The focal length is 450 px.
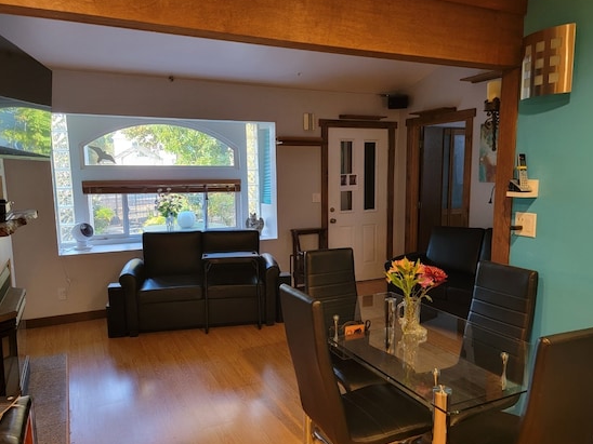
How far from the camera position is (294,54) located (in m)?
4.47

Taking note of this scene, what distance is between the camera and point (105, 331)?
436cm

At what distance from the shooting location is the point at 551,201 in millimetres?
2180

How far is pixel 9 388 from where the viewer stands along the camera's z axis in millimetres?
2578

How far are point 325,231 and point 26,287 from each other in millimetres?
3247

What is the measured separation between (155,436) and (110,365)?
1.18m

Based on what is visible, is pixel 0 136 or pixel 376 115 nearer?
pixel 0 136

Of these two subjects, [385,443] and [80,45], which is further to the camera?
[80,45]

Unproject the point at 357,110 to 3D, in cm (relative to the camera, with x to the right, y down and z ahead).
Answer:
(78, -142, 570)

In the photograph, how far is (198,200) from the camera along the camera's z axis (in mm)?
5393

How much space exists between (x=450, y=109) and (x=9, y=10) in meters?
4.53

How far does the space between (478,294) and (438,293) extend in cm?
171

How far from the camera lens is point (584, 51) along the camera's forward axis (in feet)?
6.49

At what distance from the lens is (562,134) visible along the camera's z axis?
2112mm

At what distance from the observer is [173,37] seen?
12.8 ft

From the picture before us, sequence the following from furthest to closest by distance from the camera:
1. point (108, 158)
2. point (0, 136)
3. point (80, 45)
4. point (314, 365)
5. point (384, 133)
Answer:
point (384, 133) > point (108, 158) > point (80, 45) > point (0, 136) > point (314, 365)

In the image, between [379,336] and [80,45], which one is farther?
[80,45]

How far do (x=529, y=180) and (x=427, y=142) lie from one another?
12.4 ft

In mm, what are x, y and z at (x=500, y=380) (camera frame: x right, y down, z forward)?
(876, 683, 1893)

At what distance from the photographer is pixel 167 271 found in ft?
15.4

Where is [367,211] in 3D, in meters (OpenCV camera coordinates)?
(0.95, -0.14, 5.95)

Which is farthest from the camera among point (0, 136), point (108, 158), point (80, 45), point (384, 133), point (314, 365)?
point (384, 133)

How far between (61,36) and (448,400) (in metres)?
3.91
